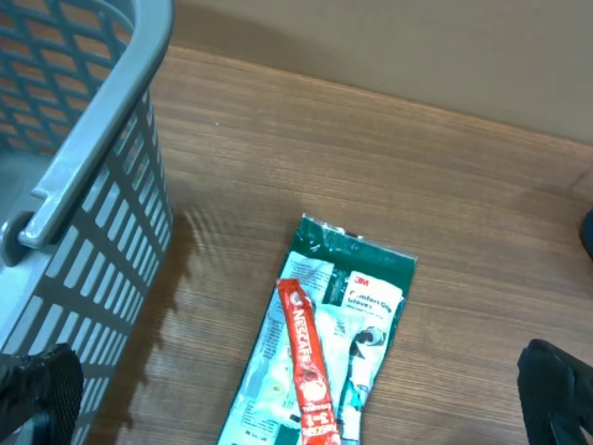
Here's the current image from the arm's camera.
How much approach distance remains between the fingertips and the grey lattice basket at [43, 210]? -> 0.066m.
In this wrist-cam shot, should you move up or down to point straight at the grey lattice basket? -> Up.
If the gripper moves 0.69m in the direction it points, is it still short of the green plastic packet, or not? Answer yes or no. -> No.
What's the horizontal offset of the green plastic packet from the tool tip in this view? -> Right: 0.046m.
The grey lattice basket on the left side of the tool? Answer yes or no. -> Yes.
